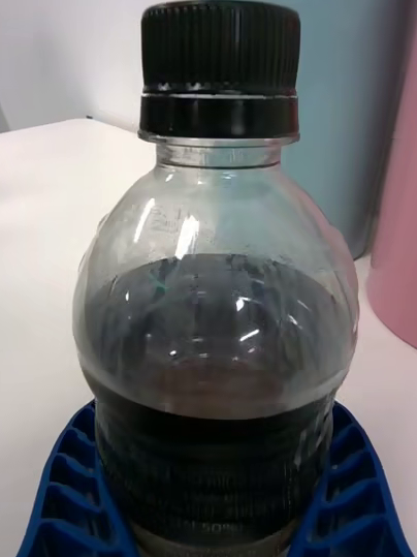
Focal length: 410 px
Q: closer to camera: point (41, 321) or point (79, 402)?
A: point (79, 402)
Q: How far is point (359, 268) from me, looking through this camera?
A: approx. 33.2cm
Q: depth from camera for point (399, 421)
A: approx. 21.4cm
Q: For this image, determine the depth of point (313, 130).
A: approx. 26.5cm
